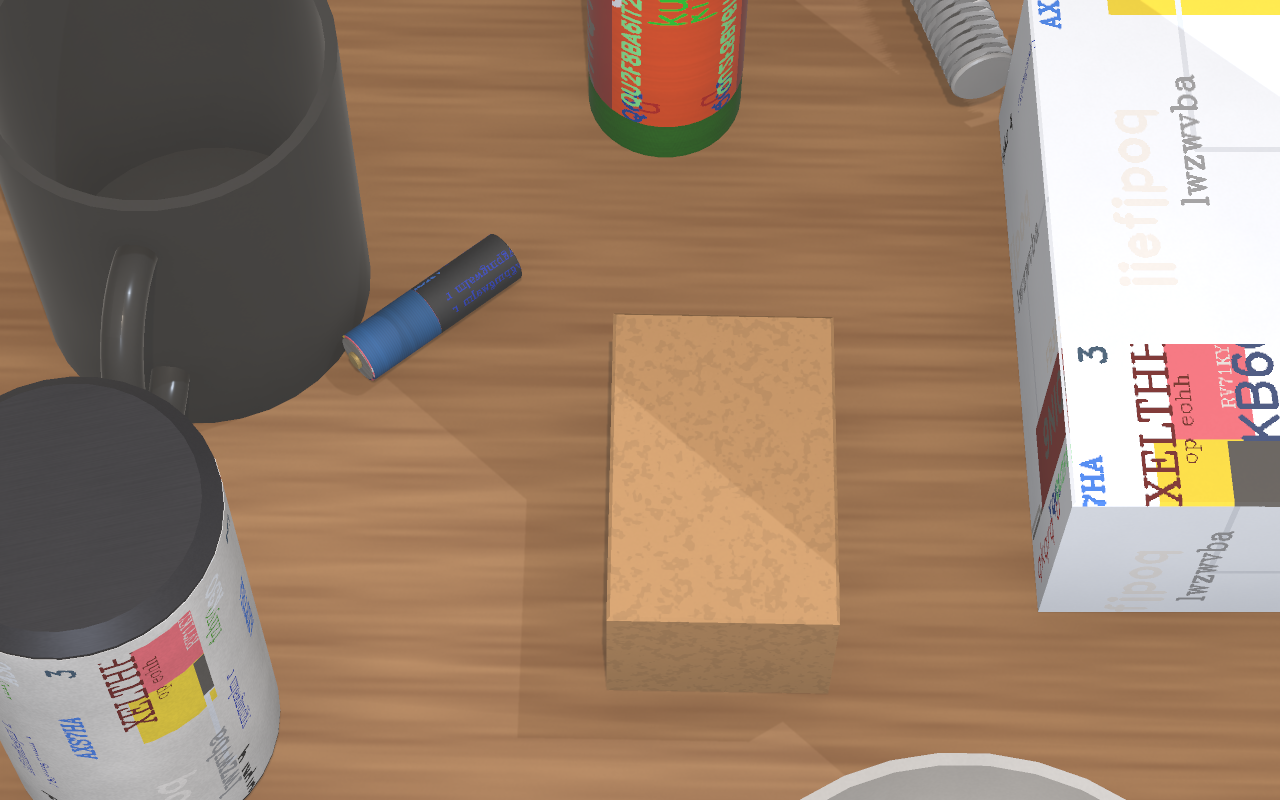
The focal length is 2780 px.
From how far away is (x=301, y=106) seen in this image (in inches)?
28.72

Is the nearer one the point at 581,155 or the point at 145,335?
the point at 145,335

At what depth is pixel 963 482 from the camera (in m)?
0.721

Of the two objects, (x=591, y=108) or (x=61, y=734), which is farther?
(x=591, y=108)

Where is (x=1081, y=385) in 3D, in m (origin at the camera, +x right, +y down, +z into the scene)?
(0.106, -0.003, 0.665)

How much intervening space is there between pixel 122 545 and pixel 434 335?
17.3cm

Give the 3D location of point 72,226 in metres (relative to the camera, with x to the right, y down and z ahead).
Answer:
(-0.133, -0.041, 0.650)

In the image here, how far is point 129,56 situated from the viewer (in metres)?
0.721

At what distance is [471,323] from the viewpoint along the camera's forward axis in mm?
743

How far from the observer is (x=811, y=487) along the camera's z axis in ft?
2.204

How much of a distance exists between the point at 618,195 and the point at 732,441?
0.112 m

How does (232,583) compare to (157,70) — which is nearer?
(232,583)

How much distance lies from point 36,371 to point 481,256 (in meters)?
0.122

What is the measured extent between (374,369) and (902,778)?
0.184 metres

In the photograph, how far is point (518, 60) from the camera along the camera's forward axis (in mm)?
785

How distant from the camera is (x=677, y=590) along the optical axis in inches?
25.92

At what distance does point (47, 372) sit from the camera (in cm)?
73.5
